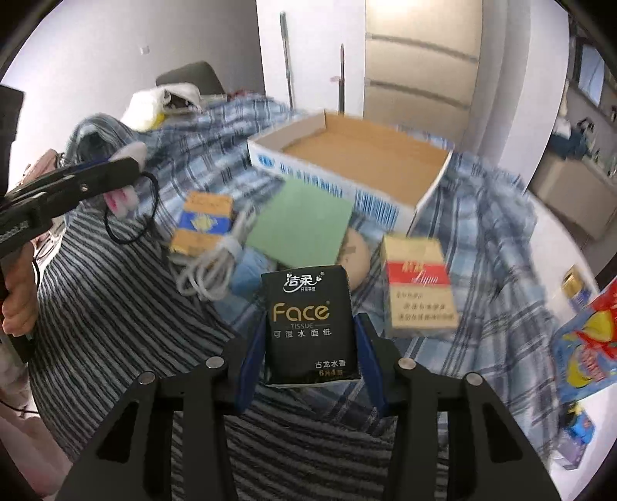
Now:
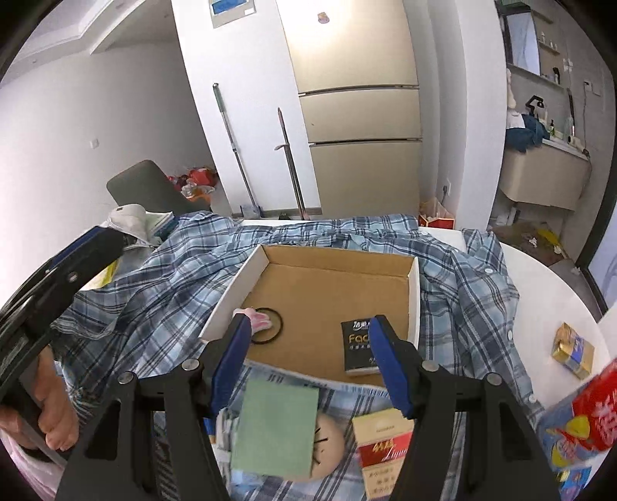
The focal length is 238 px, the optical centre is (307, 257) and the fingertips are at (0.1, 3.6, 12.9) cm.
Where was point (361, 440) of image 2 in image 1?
[391, 256]
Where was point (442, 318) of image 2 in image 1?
[468, 202]
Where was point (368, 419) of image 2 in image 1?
[399, 241]
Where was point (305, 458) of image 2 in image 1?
[330, 253]
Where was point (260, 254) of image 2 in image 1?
[320, 116]
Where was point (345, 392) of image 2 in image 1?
[376, 222]
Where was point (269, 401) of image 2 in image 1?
[304, 193]
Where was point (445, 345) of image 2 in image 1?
[469, 221]
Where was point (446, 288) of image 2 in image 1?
[474, 183]
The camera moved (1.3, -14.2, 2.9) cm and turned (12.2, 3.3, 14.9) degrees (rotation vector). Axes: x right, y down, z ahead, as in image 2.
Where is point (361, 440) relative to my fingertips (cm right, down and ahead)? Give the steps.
Same point in image 1: (391, 256)
Lens distortion: too large to triangulate
Estimated depth ≈ 16.2 cm
Right of the camera ≈ 4.9 cm
Down from the camera ≈ 16.4 cm
Offset = (right, down, depth) - fingertips = (4.9, 16.4, 16.2) - (0.1, 3.6, 12.9) = (4.8, 12.8, 3.3) cm
Is that point where the fingertips would close? no
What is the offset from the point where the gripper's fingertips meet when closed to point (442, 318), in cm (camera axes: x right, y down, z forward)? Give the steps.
Same point in image 1: (468, 202)
Lens distortion: too large to triangulate
Estimated depth ≈ 25.6 cm
Right of the camera ≈ 16.9 cm
Down from the camera ≈ 7.6 cm
Offset = (right, down, depth) - fingertips = (16.9, 7.6, 25.6) - (0.1, 3.6, 12.9) = (16.8, 4.0, 12.7) cm
Is that point where the fingertips would close? no
